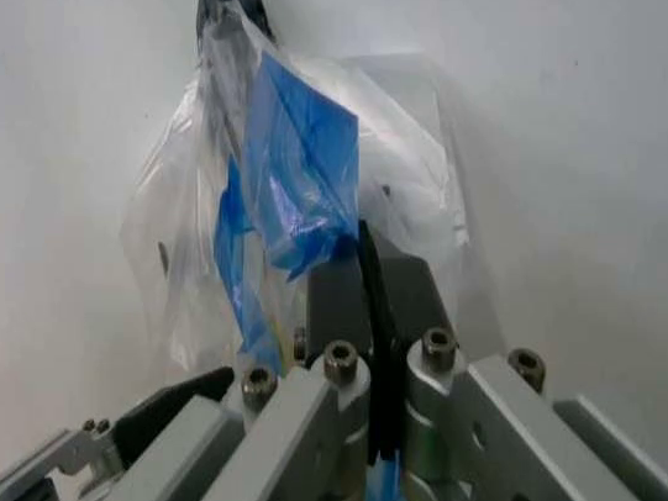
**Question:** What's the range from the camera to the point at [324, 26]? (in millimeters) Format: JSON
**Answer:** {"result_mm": 323}

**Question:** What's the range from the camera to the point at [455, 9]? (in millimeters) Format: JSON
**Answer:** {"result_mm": 297}

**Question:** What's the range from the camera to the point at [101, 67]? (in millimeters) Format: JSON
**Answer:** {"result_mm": 388}

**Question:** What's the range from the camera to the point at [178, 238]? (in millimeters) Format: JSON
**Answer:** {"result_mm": 368}

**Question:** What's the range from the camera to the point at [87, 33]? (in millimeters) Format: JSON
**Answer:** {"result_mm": 382}

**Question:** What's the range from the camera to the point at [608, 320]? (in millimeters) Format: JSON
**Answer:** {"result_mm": 331}

